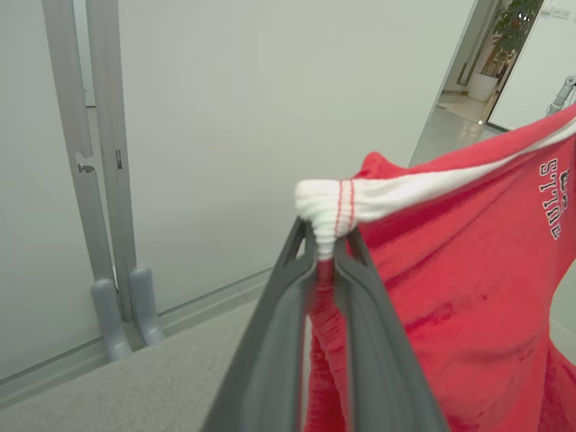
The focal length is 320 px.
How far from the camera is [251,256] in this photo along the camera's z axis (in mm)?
888

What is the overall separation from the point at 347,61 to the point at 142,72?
0.438 m

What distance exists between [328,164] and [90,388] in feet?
2.277

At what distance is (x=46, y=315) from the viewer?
0.606 metres

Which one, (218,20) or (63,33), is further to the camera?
(218,20)

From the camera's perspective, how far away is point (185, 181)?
0.626 meters

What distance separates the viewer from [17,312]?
0.568 meters

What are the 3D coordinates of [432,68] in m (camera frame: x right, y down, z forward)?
(0.448, -0.457, 0.924)

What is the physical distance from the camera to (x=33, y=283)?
0.558 meters

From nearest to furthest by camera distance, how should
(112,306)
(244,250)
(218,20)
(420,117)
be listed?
(218,20)
(112,306)
(244,250)
(420,117)

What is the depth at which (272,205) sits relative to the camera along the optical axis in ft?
2.710

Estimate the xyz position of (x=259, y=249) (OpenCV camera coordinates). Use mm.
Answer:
(-79, 94, 897)

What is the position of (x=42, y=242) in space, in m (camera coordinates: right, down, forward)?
(-0.395, 0.043, 0.531)

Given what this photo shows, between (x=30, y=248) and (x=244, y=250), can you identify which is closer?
(x=30, y=248)

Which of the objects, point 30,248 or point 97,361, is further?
point 97,361

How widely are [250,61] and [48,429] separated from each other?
566 millimetres

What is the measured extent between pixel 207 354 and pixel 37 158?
1.190ft

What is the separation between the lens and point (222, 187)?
0.688 metres

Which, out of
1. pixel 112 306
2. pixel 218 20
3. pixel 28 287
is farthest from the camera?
pixel 112 306

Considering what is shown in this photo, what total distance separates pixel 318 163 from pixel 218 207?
29.2 centimetres

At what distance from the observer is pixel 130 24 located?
42.9 centimetres

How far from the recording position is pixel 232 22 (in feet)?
1.650

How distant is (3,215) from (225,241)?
1.358 feet
